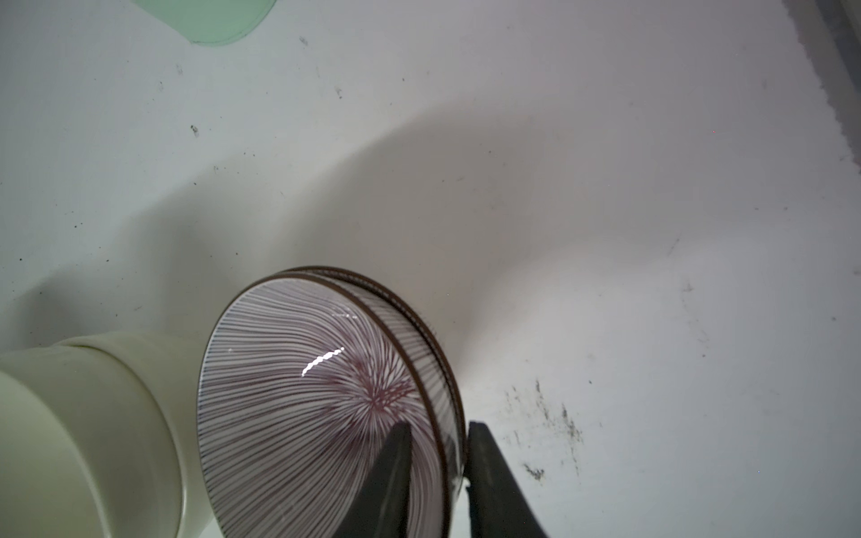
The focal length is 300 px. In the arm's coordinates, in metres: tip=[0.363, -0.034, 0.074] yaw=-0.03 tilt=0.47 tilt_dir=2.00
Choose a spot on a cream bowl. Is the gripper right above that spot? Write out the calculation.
Cream bowl: pixel (93, 419)
Spot straight below the gripper: (463, 361)
Offset right in the image ≈ -0.127 m
Offset up in the image ≈ -0.005 m
Image right, in the arm's axes = (cos(yaw), sin(yaw)) = (cos(-0.03), sin(-0.03)) = (1.000, -0.030)
Image up, in the arm's axes = (-sin(yaw), cos(yaw)) = (0.030, 1.000)
Move = offset right * image right + offset up * image up = -0.127 * (1.000, -0.030) + (-0.005) * (0.030, 1.000) = (-0.127, -0.001) m
Goal = tip + move = (0.363, -0.034) + (-0.127, -0.001) = (0.236, -0.035) m
Length of the move = sqrt((-0.127)^2 + (-0.001)^2) = 0.127 m
Lined up (within 0.02 m)? 0.127 >= 0.02, so no
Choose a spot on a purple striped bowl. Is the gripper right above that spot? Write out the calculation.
Purple striped bowl: pixel (318, 400)
Spot straight below the gripper: (463, 361)
Offset right in the image ≈ -0.061 m
Offset up in the image ≈ -0.009 m
Image right, in the arm's axes = (cos(yaw), sin(yaw)) = (cos(-0.03), sin(-0.03)) = (1.000, -0.030)
Image up, in the arm's axes = (-sin(yaw), cos(yaw)) = (0.030, 1.000)
Move = offset right * image right + offset up * image up = -0.061 * (1.000, -0.030) + (-0.009) * (0.030, 1.000) = (-0.061, -0.007) m
Goal = tip + move = (0.363, -0.034) + (-0.061, -0.007) = (0.302, -0.041) m
Length of the move = sqrt((-0.061)^2 + (-0.007)^2) = 0.061 m
Lined up (within 0.02 m)? 0.061 >= 0.02, so no
